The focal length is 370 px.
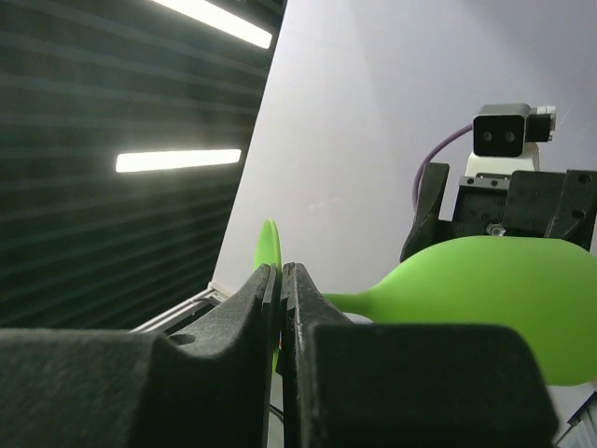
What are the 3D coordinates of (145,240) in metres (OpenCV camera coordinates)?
(-1.081, 0.090, 2.580)

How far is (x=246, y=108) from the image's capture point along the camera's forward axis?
2848 millimetres

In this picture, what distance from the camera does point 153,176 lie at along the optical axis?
7.777 ft

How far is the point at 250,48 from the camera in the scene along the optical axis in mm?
2586

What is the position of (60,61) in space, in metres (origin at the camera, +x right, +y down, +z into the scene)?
(-1.064, -0.740, 1.614)

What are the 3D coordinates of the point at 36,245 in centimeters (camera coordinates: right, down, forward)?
(-139.4, 9.8, 192.7)

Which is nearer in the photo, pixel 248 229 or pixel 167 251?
pixel 248 229

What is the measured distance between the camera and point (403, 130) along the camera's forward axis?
0.78 meters

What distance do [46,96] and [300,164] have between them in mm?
1416

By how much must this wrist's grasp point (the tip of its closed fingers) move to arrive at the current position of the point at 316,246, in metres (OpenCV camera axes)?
(0.053, 0.033, 0.790)

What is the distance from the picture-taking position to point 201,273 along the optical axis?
11.070 ft

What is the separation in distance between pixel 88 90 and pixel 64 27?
278 mm

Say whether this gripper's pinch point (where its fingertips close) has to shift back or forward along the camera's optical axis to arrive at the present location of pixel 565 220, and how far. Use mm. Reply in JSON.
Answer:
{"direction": "forward", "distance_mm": 104}

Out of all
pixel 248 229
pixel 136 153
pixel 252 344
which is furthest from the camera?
pixel 136 153

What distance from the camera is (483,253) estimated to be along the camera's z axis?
0.598ft

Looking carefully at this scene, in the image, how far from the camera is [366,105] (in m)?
0.80

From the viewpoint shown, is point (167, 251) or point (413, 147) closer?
point (413, 147)

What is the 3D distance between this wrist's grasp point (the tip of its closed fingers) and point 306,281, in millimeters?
34

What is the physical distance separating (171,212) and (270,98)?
1.98 metres

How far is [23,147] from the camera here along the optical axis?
1.65 m

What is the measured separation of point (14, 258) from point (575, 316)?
232.8 cm

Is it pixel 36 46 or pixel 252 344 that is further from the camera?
pixel 36 46

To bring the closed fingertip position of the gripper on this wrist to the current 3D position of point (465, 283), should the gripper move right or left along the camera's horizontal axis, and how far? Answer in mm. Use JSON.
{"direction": "right", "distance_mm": 88}

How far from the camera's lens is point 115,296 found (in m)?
2.59

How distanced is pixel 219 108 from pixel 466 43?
2160mm

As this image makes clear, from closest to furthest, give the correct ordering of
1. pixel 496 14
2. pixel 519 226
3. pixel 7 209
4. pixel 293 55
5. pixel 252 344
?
pixel 252 344, pixel 519 226, pixel 496 14, pixel 293 55, pixel 7 209

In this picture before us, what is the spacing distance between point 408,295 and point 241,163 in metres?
3.04
